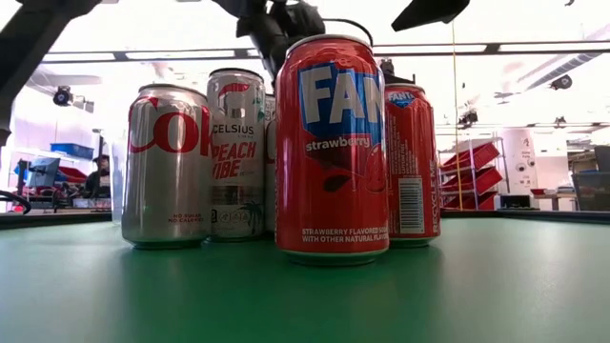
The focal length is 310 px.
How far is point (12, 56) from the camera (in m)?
0.393
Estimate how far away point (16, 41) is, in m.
0.396
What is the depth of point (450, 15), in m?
0.362
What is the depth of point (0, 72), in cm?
38.6
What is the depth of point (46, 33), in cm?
42.1
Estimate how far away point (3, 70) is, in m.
0.388
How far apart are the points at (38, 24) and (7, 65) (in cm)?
6.7
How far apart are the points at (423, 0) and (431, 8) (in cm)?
1.2
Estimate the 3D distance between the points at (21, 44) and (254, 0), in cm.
32.2
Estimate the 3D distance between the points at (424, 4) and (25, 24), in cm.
49.8
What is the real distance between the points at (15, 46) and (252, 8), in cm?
33.0
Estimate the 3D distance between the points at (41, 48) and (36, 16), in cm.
4.0
